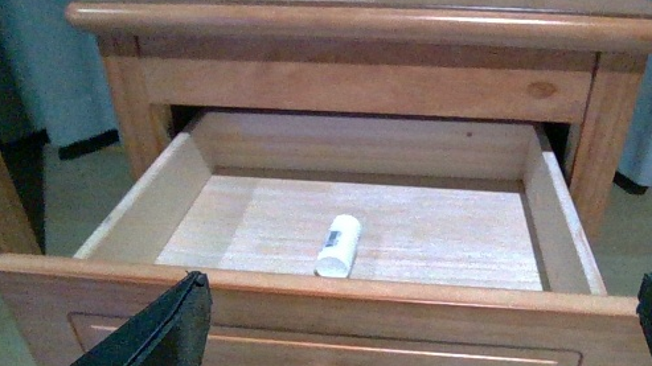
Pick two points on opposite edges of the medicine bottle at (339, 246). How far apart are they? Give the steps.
Real span ≈ 2.7 cm
Edges: (324, 242), (356, 252)
Apparent span = √((356 - 324)² + (252 - 242)²) = 34 px
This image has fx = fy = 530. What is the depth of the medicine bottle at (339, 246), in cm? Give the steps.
Depth = focal length · real span / apparent span = 530 · 2.7 / 34 = 42.1 cm
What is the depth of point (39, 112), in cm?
121.6
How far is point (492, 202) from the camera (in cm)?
51.8
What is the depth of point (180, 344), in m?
0.09
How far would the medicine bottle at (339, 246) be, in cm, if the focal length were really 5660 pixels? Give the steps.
Depth = focal length · real span / apparent span = 5660 · 2.7 / 34 = 449.5 cm
